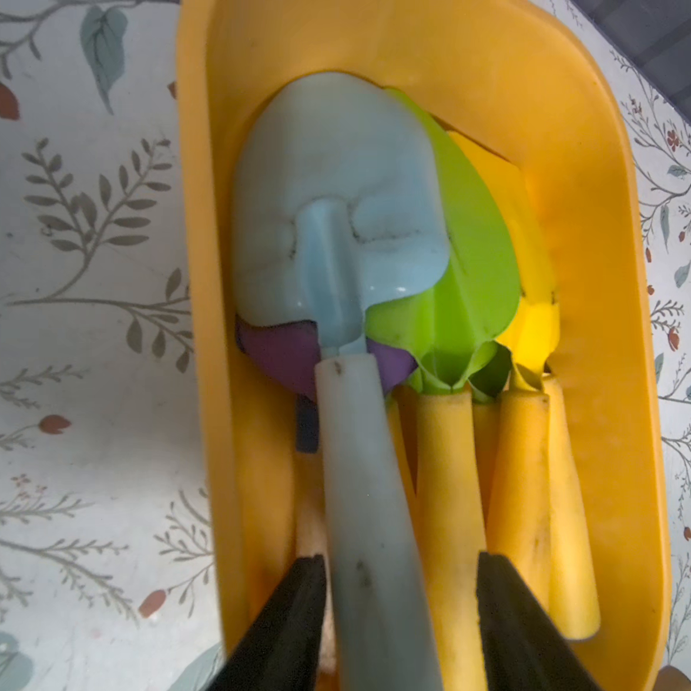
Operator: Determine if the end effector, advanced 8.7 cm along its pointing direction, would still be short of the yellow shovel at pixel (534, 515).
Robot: no
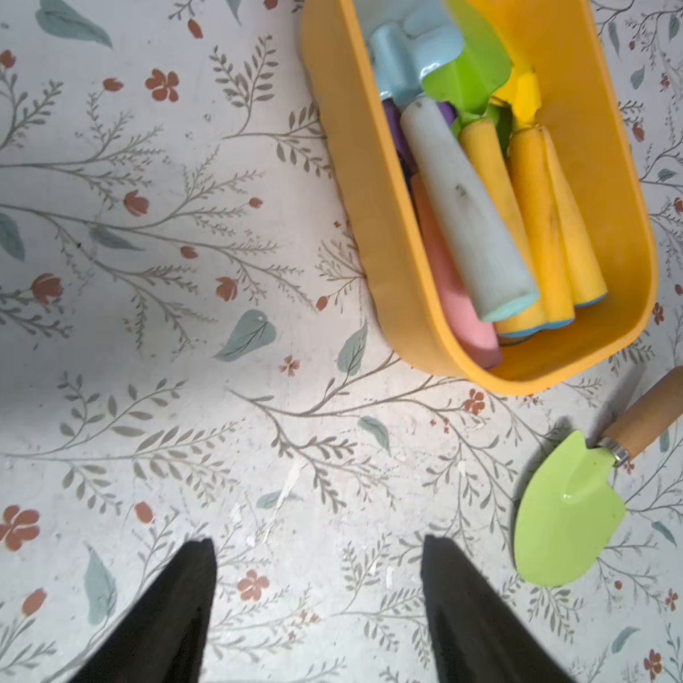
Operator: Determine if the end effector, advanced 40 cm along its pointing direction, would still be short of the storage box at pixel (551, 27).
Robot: no
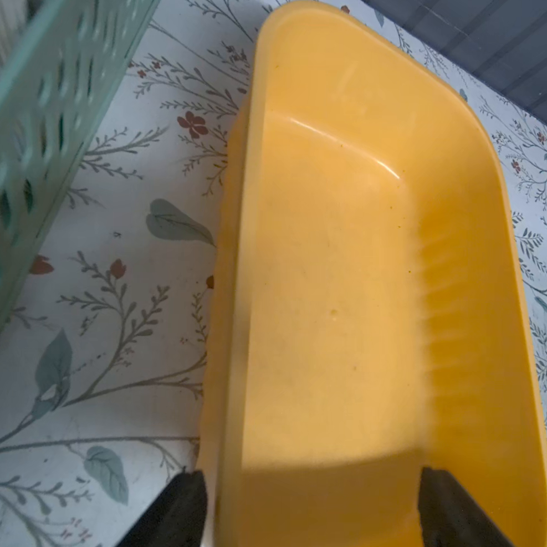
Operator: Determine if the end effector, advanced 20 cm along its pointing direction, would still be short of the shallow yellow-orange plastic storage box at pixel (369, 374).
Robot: no
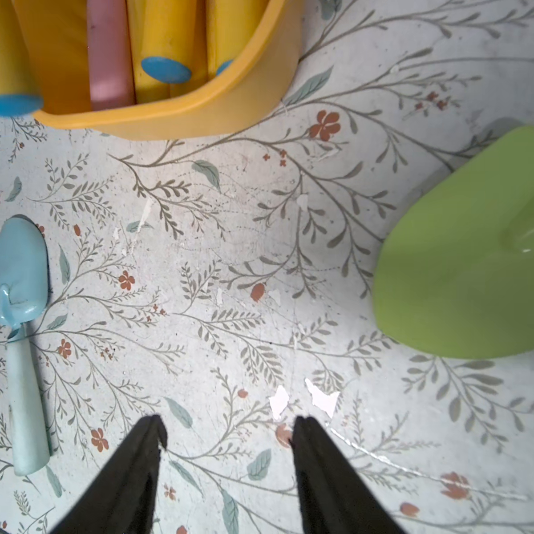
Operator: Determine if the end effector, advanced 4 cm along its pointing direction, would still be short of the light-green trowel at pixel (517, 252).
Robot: yes
